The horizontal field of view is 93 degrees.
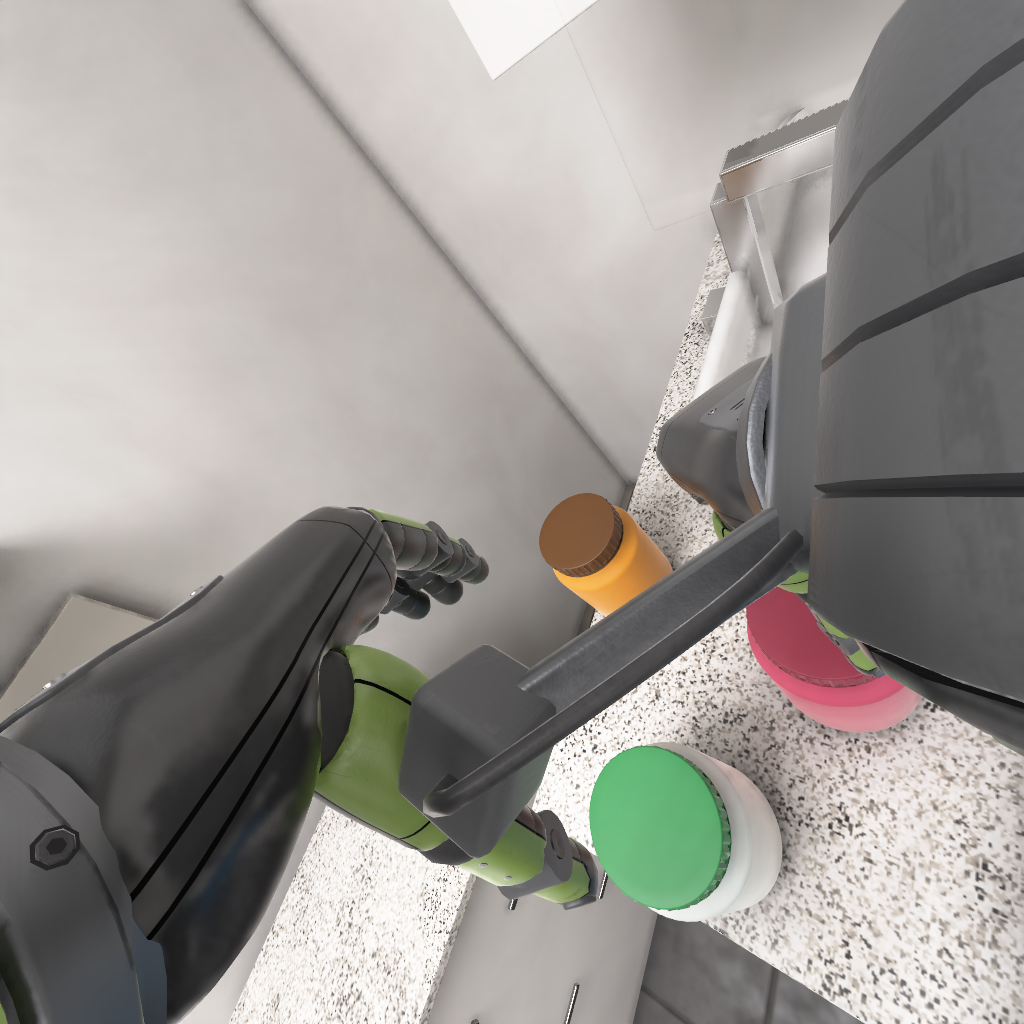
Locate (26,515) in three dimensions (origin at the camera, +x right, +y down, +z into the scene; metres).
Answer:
(-0.571, 0.004, 0.566)

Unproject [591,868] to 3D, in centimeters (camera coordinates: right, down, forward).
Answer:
(2.3, 10.4, 14.1)

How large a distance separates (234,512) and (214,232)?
404 mm

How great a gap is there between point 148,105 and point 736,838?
100.2cm

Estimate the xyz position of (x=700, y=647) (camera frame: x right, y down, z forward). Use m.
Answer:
(0.174, 0.125, 0.444)

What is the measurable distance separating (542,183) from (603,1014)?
1.496 m

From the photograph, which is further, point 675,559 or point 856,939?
point 675,559

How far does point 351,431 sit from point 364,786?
0.841 m

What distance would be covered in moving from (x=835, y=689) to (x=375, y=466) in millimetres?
787

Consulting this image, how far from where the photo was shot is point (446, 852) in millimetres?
105

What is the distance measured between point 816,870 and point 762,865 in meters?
0.068

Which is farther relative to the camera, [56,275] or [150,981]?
[56,275]

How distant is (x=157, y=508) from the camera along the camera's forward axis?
0.659 meters

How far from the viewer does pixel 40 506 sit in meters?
0.574

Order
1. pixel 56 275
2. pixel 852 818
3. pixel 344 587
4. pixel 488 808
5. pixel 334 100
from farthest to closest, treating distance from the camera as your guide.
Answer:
pixel 334 100 > pixel 56 275 > pixel 852 818 > pixel 344 587 > pixel 488 808

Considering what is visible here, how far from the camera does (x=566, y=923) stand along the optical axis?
0.797 m

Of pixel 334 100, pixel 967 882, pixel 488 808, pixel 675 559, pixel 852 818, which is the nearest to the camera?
pixel 488 808

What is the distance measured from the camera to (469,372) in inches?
41.89

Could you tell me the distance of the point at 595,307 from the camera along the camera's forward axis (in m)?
0.979

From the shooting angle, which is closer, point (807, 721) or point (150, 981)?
point (150, 981)

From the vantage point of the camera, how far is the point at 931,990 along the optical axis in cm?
27.7

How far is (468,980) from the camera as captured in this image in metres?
0.629

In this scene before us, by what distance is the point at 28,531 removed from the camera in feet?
1.862
